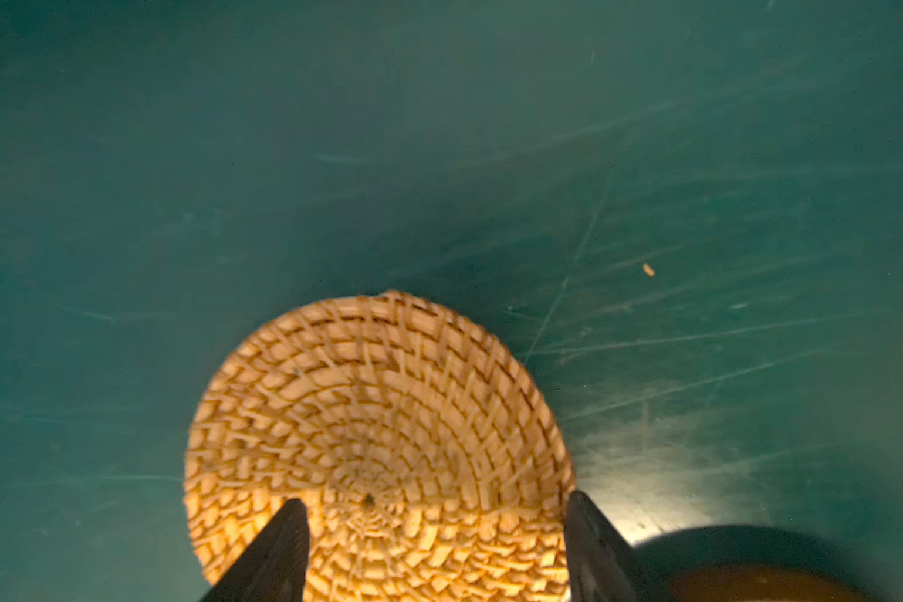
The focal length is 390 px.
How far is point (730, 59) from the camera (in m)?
0.088
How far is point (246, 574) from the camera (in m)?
0.070
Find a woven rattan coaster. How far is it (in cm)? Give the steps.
Location: (376, 433)
Edge pixels: (188, 446), (565, 446)
Apparent size = 565 - 188 = 377 px
Real size: about 8.7 cm
Depth = focal length * real size / apparent size = 390 * 8.7 / 377 = 9.0 cm
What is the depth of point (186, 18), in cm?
10.2
